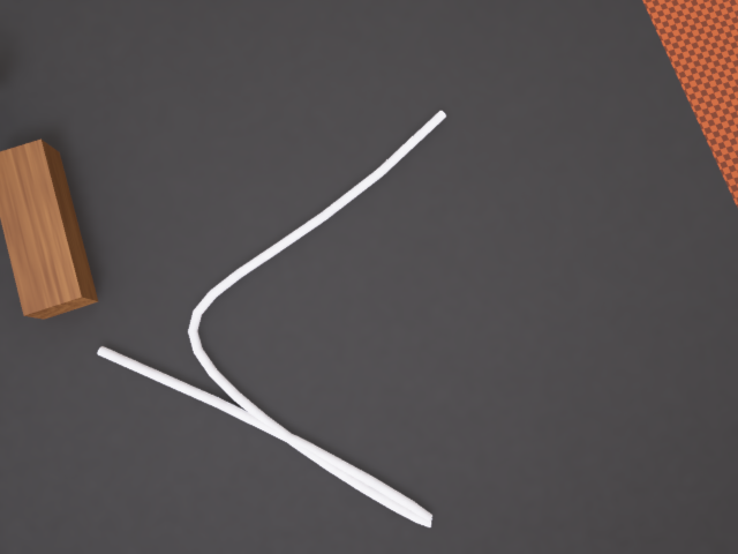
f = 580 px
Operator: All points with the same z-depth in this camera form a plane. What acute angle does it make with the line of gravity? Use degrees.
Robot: about 81°
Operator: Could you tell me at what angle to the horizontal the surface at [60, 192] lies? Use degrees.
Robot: about 89°
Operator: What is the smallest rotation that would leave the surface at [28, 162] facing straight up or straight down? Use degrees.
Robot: about 0°
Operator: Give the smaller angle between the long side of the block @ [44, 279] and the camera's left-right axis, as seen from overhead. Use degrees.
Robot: about 71°
